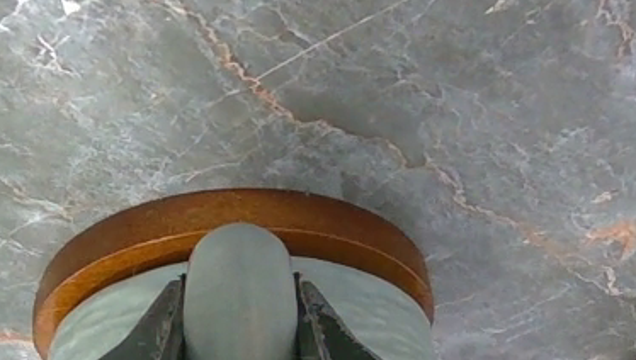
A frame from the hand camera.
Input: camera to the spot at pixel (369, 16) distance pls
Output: 5.3 in.
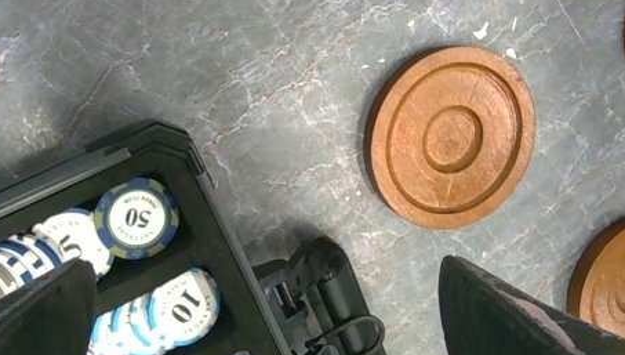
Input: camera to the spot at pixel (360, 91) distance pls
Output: 13.5 in.
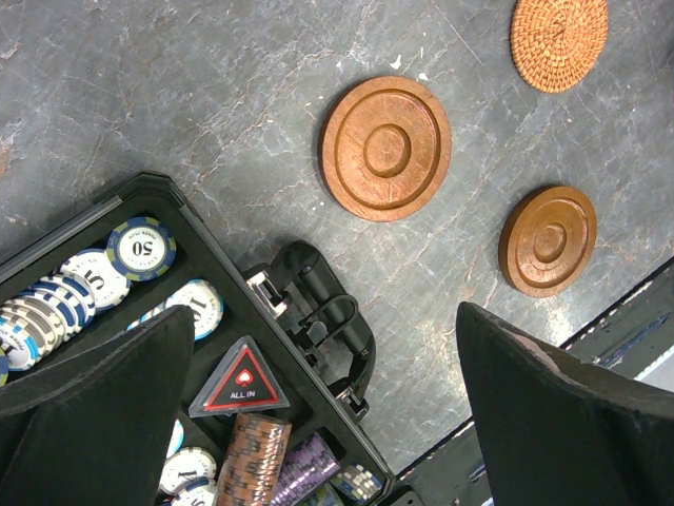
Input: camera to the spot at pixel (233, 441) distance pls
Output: 12.3 in.
